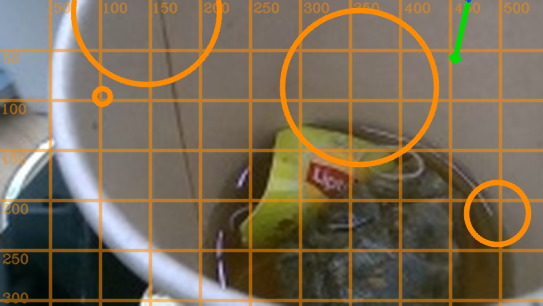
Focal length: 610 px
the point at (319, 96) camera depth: 147 millimetres
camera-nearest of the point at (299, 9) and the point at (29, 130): the point at (299, 9)
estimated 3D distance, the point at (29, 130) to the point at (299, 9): 307 millimetres
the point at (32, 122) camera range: 388 millimetres
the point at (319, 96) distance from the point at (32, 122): 289 millimetres
